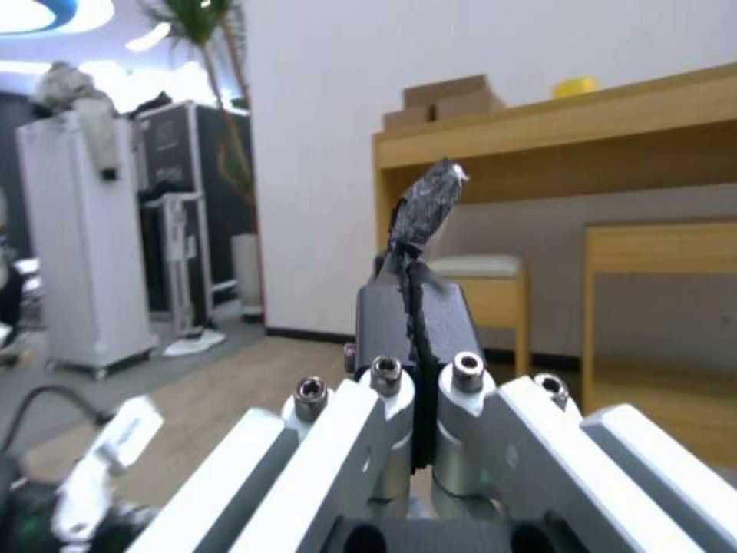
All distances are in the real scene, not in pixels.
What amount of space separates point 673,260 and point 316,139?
159.2cm

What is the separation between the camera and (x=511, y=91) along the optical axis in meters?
1.522

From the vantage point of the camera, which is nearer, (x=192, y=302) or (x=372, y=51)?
(x=372, y=51)

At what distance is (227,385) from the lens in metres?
1.726

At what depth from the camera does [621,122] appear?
3.526 ft

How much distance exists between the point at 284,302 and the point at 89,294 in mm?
1003

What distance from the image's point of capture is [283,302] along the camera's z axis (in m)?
2.293

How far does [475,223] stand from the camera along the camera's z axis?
161.6cm

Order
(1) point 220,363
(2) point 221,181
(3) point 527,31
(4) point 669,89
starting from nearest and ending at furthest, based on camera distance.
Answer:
(4) point 669,89 → (3) point 527,31 → (1) point 220,363 → (2) point 221,181

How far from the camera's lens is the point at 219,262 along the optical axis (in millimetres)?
2824

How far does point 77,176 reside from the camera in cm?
186.8

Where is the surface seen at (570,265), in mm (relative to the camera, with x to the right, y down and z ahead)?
(783, -35, 1453)

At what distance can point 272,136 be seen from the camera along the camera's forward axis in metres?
2.170

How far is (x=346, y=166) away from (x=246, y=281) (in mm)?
1181

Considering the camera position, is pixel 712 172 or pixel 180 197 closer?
pixel 712 172

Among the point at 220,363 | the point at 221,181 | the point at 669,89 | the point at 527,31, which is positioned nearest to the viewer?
the point at 669,89

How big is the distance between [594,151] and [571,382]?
1.988 feet

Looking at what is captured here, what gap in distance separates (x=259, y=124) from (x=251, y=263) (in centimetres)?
79.0

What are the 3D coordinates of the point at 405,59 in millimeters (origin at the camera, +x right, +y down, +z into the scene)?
(169, -757, 1728)

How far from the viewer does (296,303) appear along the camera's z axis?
2.240 m

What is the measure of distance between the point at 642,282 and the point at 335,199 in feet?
4.561

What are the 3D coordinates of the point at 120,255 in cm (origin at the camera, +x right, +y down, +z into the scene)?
(-136.8, -9.1, 204.7)
